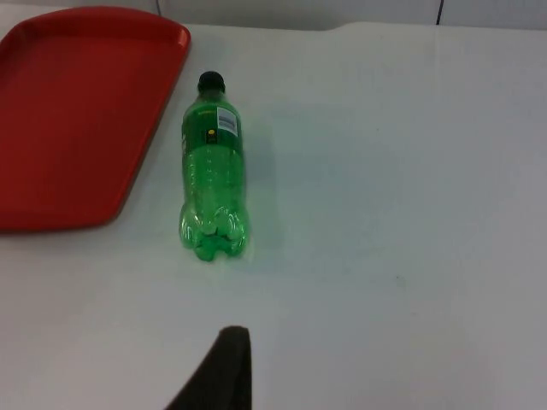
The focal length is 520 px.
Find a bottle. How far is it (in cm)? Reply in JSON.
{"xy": [214, 225], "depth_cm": 46.4}
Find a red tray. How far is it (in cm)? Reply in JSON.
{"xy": [90, 73], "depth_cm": 67.2}
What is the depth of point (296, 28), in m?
0.754
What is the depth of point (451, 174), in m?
0.532
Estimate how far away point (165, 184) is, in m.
0.542
